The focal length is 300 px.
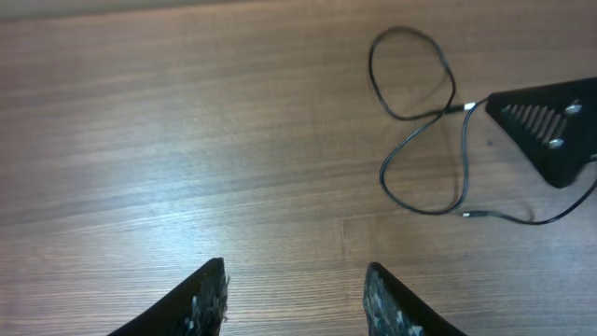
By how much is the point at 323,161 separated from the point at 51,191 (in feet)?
1.047

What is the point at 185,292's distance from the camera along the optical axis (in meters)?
0.069

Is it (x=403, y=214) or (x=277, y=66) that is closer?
(x=403, y=214)

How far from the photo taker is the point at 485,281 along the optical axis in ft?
1.016

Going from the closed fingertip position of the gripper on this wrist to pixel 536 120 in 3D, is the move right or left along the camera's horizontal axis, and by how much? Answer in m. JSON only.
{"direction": "right", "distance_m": 0.156}

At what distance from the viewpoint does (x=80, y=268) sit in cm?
33.2

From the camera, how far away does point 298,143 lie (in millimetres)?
347

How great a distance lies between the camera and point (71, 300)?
1.069 feet

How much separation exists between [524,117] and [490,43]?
0.210m

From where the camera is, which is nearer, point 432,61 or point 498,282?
point 498,282

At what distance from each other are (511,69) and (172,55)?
16.18 inches

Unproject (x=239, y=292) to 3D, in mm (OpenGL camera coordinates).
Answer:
(-63, -131, -319)

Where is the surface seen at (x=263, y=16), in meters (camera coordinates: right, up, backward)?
(-0.045, 0.193, -0.381)

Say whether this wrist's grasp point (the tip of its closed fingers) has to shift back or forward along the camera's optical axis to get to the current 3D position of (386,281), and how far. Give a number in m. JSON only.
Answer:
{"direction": "back", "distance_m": 0.017}

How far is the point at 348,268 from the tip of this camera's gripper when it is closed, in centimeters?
24.0

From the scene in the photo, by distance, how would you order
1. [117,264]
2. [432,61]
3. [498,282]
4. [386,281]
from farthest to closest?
[432,61] > [117,264] > [498,282] > [386,281]

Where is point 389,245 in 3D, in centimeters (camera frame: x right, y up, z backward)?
(9.6, -8.2, -32.1)

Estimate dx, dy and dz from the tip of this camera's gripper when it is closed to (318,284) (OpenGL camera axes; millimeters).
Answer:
(22, -87, -222)

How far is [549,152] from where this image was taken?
0.187m

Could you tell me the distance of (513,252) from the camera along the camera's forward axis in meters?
0.314

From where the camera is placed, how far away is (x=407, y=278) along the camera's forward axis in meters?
0.314

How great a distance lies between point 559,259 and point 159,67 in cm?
50.0

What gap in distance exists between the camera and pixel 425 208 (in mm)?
327

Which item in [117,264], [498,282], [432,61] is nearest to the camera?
[498,282]

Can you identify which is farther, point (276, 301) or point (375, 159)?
point (375, 159)

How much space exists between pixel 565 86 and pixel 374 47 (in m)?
0.223

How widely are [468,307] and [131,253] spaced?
0.362 metres
